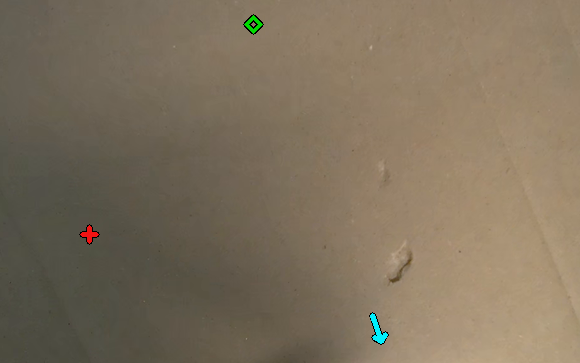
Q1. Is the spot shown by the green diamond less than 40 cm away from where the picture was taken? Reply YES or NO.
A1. YES

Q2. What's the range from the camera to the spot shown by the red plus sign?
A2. Around 13.9 cm

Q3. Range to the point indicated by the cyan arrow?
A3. Around 14.1 cm

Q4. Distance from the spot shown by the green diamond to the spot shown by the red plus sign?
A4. Around 8.5 cm

